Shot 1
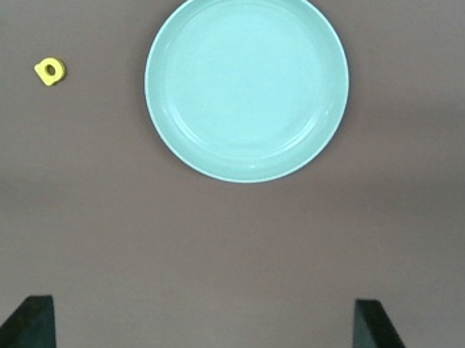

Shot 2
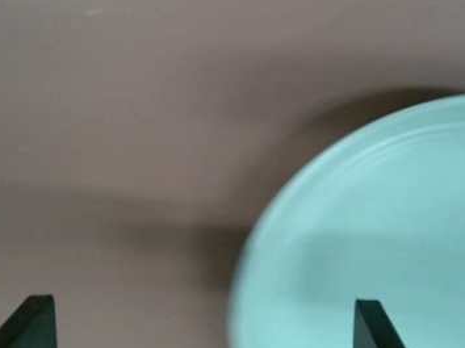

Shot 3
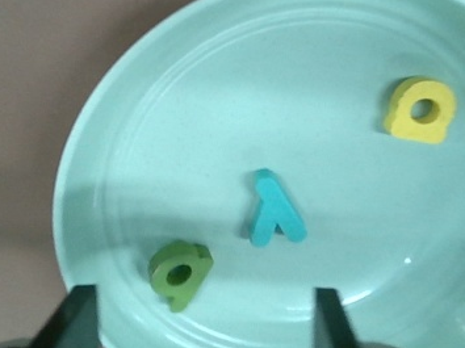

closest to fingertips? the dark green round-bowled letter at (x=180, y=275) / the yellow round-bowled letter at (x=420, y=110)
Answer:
Closer one's the dark green round-bowled letter.
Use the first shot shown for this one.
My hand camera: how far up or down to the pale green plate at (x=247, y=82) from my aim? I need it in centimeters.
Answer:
That's 6.2cm up, gripper frame.
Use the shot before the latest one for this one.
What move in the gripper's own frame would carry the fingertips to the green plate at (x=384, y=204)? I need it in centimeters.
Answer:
Approximately 7.4cm right, 1.8cm up and 6.3cm forward.
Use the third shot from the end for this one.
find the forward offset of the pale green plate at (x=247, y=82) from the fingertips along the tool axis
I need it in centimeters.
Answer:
I'd say 36.1cm.
